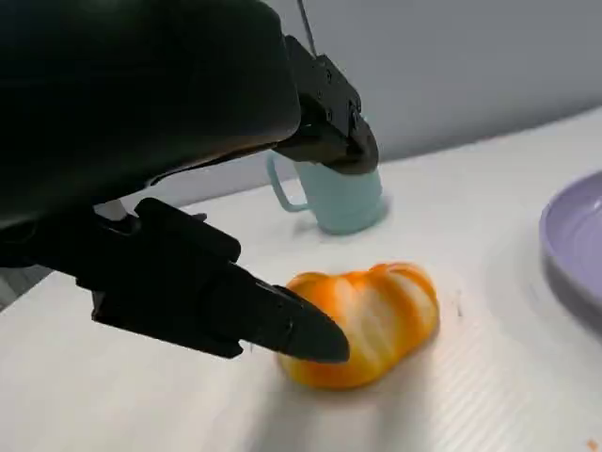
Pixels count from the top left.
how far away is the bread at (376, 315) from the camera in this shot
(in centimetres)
18.6 cm
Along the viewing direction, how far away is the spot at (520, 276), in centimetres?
22.4 cm
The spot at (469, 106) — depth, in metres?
0.424 m
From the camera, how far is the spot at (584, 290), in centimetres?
17.3 cm
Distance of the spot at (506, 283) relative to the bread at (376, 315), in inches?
3.7 in
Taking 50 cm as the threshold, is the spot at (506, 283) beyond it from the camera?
no
